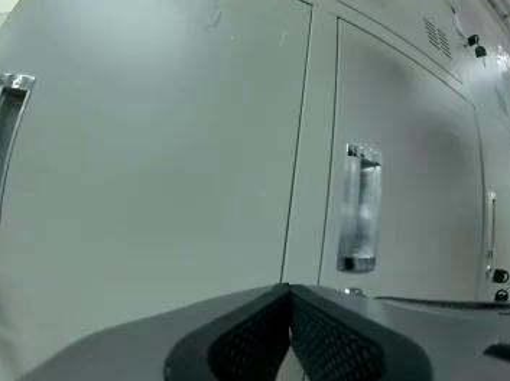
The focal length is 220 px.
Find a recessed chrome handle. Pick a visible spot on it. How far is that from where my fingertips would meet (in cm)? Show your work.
Where the fingertips would meet: pixel (302, 275), depth ≈ 11.0 cm
Recessed chrome handle: pixel (360, 208), depth ≈ 18.2 cm
Ahead = object depth − fingertip depth = 18.2 − 11.0 = 7.2 cm
Right of the fingertips ≈ 5.5 cm
Down from the fingertips ≈ -2.5 cm
Straight-line distance = √(ahead² + right² + down²) = √(7.2² + 5.5² + (-2.5)²) = 9.4 cm
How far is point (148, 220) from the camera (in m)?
0.122
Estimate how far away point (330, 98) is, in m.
0.186
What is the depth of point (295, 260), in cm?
15.4
